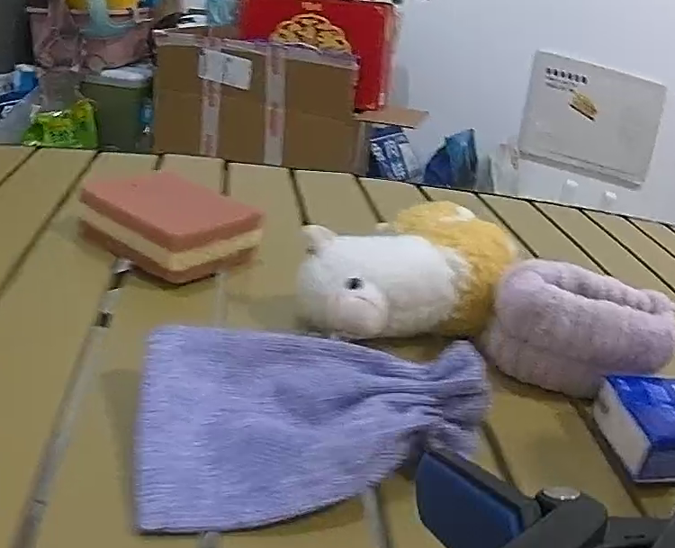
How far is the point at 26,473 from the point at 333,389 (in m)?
0.118

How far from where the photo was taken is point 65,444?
231 mm

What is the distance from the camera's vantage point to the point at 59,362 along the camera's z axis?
0.913 ft

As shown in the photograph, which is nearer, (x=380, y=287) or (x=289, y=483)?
(x=289, y=483)

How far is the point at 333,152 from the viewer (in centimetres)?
156.2

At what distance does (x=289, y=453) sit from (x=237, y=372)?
4.8cm

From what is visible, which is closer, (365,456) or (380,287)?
(365,456)

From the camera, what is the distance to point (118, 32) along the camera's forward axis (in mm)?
1872

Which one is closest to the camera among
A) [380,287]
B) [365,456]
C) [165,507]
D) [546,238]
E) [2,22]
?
[165,507]

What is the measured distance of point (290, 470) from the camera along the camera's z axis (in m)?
0.223

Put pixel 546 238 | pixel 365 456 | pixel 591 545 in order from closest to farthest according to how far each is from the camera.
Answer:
pixel 591 545, pixel 365 456, pixel 546 238

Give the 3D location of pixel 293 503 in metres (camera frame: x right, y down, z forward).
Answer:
(-0.013, 0.076, 0.214)

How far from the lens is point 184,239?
35.6cm

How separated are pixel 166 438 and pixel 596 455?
0.187 metres

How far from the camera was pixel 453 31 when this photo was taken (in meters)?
1.955

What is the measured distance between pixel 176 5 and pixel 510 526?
7.279 ft

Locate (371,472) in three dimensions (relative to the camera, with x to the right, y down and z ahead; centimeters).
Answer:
(1.3, 6.8, 22.6)

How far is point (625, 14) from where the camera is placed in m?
1.811

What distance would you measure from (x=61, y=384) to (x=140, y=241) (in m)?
0.122

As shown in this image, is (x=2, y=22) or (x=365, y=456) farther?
(x=2, y=22)

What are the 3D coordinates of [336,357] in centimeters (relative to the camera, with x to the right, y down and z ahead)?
(0.0, 3.4, 27.1)

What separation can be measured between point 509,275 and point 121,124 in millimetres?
1847

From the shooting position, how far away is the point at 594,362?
0.306 m
